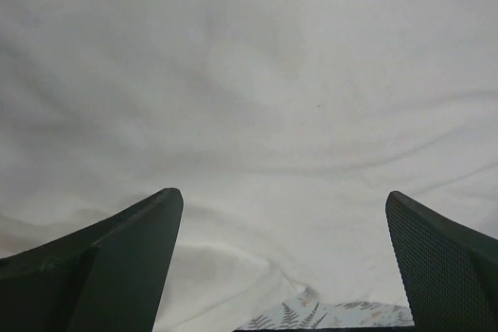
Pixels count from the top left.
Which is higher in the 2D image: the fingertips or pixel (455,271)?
the fingertips
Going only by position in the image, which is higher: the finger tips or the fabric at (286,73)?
the fabric at (286,73)
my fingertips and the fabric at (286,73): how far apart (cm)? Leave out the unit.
7.8
